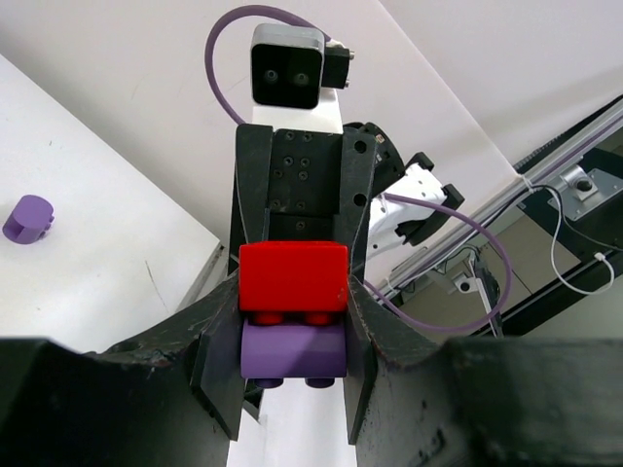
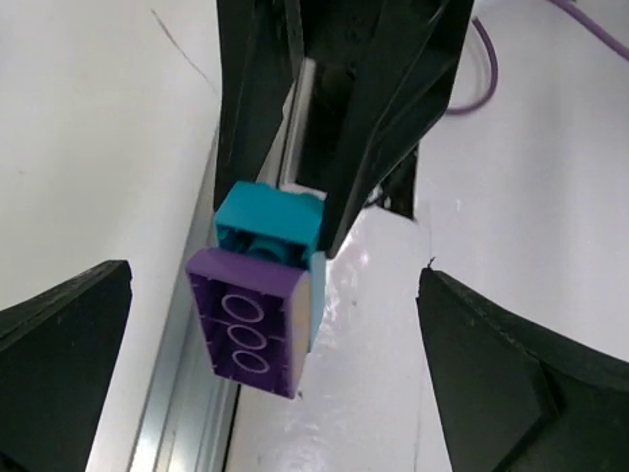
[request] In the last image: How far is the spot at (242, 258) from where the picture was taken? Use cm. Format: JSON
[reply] {"answer_cm": 15.5}
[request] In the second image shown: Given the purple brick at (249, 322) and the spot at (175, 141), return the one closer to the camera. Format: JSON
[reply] {"answer": "purple brick at (249, 322)"}
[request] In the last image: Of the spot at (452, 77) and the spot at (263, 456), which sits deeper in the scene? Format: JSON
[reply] {"answer": "spot at (263, 456)"}
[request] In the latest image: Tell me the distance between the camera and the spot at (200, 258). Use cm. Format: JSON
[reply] {"answer_cm": 15.3}
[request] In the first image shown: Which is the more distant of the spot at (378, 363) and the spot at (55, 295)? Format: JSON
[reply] {"answer": "spot at (55, 295)"}
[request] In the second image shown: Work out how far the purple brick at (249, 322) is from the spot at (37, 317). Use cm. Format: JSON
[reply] {"answer_cm": 7.3}
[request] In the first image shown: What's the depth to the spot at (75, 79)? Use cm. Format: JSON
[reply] {"answer_cm": 75.3}
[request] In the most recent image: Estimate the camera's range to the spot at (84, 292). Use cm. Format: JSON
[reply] {"answer_cm": 11.8}
